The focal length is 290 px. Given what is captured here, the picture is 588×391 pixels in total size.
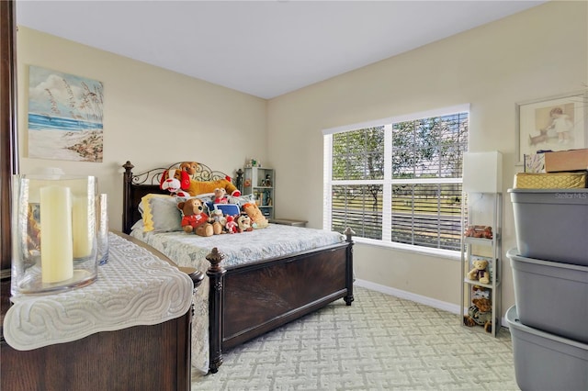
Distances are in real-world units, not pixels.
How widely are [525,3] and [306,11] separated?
1790mm

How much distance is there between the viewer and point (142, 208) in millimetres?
3037

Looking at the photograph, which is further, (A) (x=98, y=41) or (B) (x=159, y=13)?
(A) (x=98, y=41)

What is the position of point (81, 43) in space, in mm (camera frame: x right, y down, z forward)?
(-2207, -1578, 2990)

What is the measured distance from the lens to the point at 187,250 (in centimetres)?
212

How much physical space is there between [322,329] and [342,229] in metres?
1.65

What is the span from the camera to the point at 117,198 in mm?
3268

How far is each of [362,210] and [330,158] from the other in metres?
0.86

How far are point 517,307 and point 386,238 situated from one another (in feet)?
5.80

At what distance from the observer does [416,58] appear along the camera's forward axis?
3096mm

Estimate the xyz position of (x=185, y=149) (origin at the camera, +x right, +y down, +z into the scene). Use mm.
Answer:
(-1436, -612, 3801)

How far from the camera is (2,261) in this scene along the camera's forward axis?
0.61 metres

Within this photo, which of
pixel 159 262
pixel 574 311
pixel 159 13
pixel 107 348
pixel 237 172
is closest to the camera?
pixel 107 348

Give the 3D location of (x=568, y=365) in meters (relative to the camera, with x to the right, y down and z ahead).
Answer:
(1.37, 0.85, 1.44)

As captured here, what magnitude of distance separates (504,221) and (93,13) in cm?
402

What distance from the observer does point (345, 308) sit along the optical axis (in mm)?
2898

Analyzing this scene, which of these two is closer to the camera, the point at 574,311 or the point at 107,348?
the point at 107,348

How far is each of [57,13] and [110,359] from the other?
3213mm

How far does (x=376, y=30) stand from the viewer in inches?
108

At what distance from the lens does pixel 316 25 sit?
2.65m

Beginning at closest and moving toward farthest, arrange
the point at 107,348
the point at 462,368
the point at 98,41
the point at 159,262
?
the point at 107,348, the point at 159,262, the point at 462,368, the point at 98,41

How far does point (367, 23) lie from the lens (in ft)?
8.61

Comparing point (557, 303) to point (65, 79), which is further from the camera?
point (65, 79)
